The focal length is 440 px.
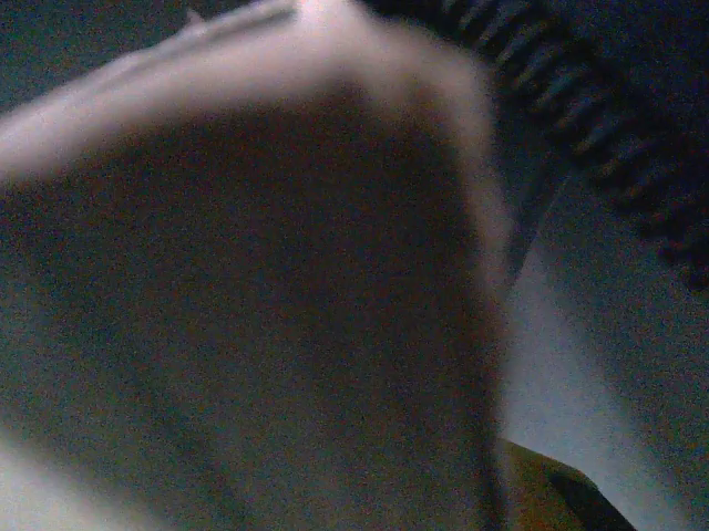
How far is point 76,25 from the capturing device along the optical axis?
0.940 ft

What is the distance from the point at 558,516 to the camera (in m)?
0.054

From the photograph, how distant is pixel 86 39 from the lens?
29.3 centimetres
